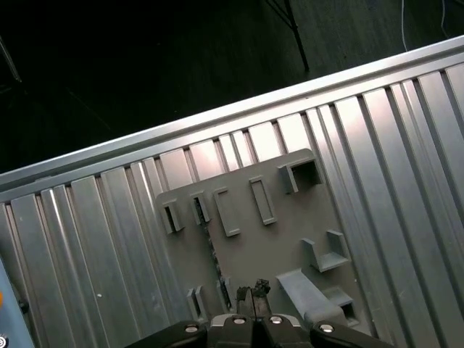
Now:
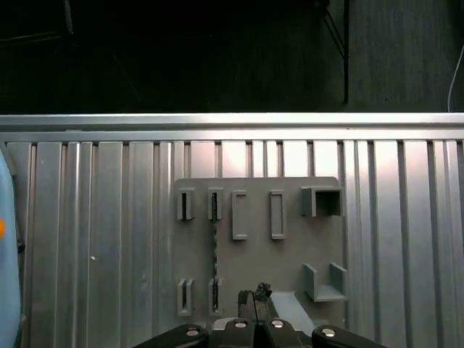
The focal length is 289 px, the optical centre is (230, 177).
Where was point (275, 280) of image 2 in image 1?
[279, 263]
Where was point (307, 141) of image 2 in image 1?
[271, 121]
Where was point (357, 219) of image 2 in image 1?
[340, 181]
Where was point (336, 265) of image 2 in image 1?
[332, 231]
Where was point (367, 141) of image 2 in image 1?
[328, 104]
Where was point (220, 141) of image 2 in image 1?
[188, 146]
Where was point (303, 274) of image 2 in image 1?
[304, 249]
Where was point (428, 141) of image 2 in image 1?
[385, 87]
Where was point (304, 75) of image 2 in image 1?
[260, 56]
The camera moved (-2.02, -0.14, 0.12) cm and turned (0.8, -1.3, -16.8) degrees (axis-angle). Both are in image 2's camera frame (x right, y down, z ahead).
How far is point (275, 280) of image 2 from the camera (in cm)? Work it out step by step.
In image 1: (279, 263)
Lens distortion: small
Without the rotation = (279, 263) rotated by (-0.8, 1.3, 16.8) degrees = (258, 279)
Disparity in x = 258 - 275 = -17 px
Pixels from centre = 258 - 230 = 28 px
Depth = (focal length * move right - pixels from centre * move ahead) / disparity = (289 * (-2.02) - 28 * 0.12) / (-17) = (-583.78 - 3.36) / (-17) = -587.14 / (-17) = 34.5 cm
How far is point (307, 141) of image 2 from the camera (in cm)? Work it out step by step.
In image 1: (271, 121)
Lens distortion: small
Without the rotation = (271, 121) rotated by (-0.8, 1.3, 16.8) degrees = (291, 140)
Disparity in x = 291 - 307 = -16 px
Pixels from centre = 291 - 230 = 61 px
Depth = (focal length * move right - pixels from centre * move ahead) / disparity = (289 * (-2.02) - 61 * 0.12) / (-16) = (-583.78 - 7.32) / (-16) = -591.1 / (-16) = 36.9 cm
